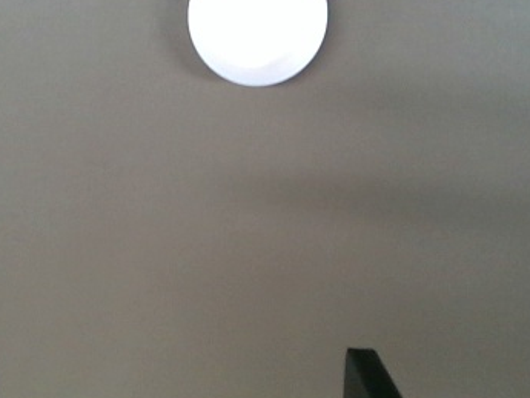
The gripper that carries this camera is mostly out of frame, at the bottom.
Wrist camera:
**Question:** How far into the scene is the pink bowl at [260, 16], counting from the camera?
**Answer:** 21.5 in

**Question:** Give the lateral move that would center the gripper on the pink bowl at [260, 16].
**Answer:** Right: 2.3 in

